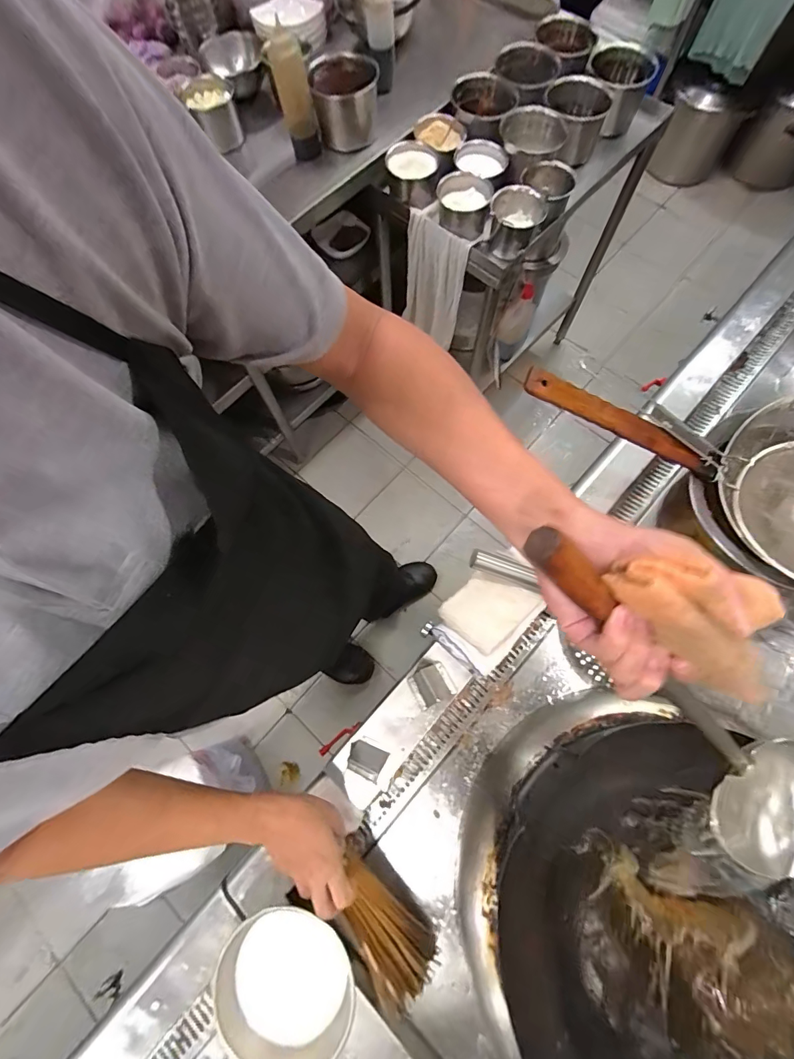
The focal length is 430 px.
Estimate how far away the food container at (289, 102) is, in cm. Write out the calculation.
Edge pixels: (276, 28), (314, 159)
Physical size ≈ 29.6 cm
Size in pixels = √((314 − 276)² + (159 − 28)²) = 136 px
Depth = focal length × physical size ÷ size in pixels = 430 × 29.6 ÷ 136 = 93.6 cm
